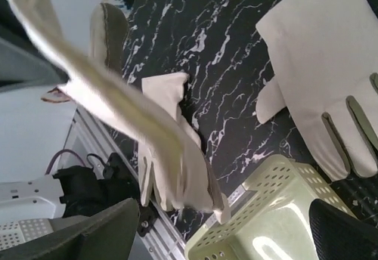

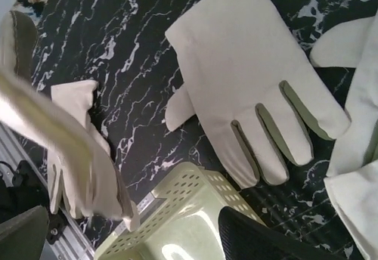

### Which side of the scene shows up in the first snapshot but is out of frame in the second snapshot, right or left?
left

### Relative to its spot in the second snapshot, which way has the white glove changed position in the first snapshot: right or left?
right

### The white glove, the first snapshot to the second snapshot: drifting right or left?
left

